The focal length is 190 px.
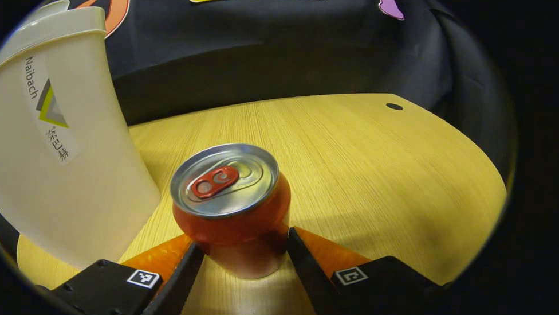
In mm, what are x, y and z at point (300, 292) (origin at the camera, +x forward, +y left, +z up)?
(108, -24, -122)

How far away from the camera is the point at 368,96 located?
0.491 meters

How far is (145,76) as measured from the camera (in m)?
0.325

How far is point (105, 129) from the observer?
108 mm

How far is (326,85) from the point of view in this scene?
0.483 meters

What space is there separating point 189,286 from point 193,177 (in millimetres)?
78

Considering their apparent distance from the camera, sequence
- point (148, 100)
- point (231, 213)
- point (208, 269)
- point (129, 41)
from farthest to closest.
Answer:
point (148, 100), point (129, 41), point (208, 269), point (231, 213)

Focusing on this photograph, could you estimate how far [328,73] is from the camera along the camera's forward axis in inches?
17.92

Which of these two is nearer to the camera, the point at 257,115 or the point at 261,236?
the point at 261,236

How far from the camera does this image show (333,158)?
258 mm

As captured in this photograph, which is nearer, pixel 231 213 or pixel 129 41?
pixel 231 213

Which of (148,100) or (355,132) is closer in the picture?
(355,132)

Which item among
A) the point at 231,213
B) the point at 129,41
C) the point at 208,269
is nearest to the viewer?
the point at 231,213

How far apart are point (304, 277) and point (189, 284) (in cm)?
7.2

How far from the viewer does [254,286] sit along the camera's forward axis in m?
0.115

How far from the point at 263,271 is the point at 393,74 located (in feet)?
2.255

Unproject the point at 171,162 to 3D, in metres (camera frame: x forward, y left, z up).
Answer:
(0.269, 0.180, -0.009)

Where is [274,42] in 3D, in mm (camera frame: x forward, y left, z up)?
(363, -2, 313)

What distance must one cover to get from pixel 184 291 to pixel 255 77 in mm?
473

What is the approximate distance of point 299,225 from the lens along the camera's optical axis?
0.169 metres

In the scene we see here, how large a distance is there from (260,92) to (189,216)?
1.464ft

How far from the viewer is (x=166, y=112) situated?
1.387 feet

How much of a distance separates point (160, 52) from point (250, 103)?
0.285 meters
